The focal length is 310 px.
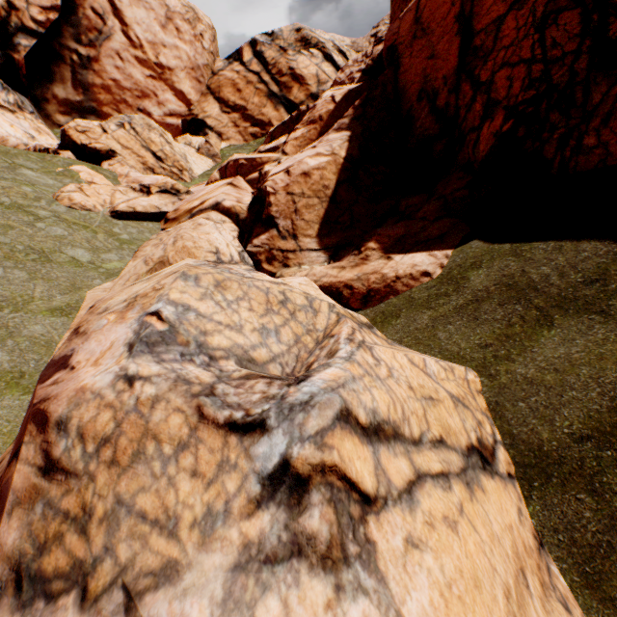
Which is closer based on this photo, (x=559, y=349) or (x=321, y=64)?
(x=559, y=349)

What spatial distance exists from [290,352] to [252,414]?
79.2 inches

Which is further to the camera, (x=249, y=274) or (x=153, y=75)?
(x=153, y=75)

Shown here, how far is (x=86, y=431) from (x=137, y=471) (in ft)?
2.63

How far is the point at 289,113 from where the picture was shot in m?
36.2

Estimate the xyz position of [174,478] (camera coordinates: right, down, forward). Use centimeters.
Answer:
(-135, 171, 310)

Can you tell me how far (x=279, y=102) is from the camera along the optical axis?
36.4 metres

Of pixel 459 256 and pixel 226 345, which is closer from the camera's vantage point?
pixel 226 345

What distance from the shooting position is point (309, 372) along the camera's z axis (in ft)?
14.1

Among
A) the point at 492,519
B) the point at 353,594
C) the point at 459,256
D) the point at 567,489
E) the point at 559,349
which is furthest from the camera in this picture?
the point at 459,256

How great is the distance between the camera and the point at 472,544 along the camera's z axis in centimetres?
388

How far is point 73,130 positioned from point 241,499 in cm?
2947

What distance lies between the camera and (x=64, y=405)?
357 cm

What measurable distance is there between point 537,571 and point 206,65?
49106 millimetres

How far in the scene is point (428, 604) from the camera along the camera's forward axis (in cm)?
293

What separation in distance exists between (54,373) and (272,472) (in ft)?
12.2

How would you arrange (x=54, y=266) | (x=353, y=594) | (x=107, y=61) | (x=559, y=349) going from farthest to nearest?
(x=107, y=61) → (x=54, y=266) → (x=559, y=349) → (x=353, y=594)

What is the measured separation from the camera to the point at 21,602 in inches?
109

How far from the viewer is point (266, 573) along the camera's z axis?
8.77 ft

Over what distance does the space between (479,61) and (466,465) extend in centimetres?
1707

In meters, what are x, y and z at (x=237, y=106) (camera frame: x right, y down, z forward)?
(-8.41, -23.96, 36.59)

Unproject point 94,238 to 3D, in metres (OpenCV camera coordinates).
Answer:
(-10.60, -3.47, 15.31)

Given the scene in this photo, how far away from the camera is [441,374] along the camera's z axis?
7055 millimetres
